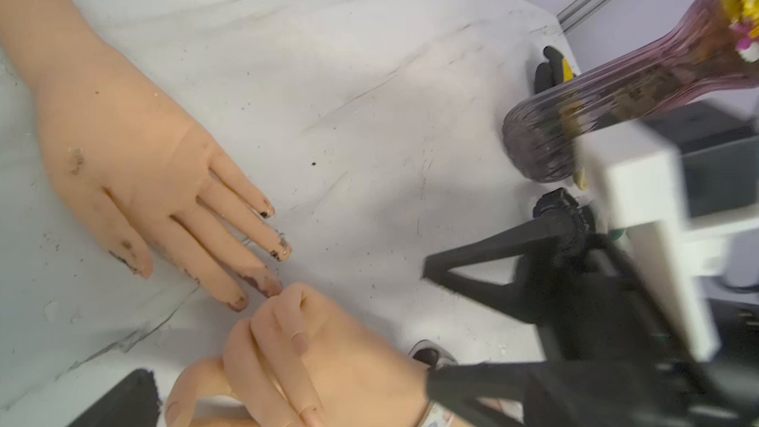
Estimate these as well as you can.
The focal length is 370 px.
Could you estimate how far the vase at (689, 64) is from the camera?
Approximately 33.1 cm.
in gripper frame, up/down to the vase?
2.7 cm up.
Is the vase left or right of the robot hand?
Right.
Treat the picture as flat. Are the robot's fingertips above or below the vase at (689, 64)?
Below.
